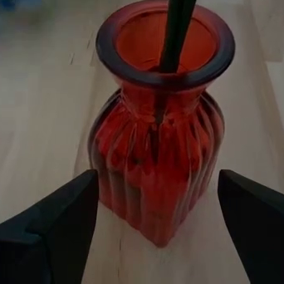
Q1. Estimate the straight-line distance from the gripper tips to the red ribbed vase seen at (158, 159).
A1. I'd put it at 1.6 centimeters.

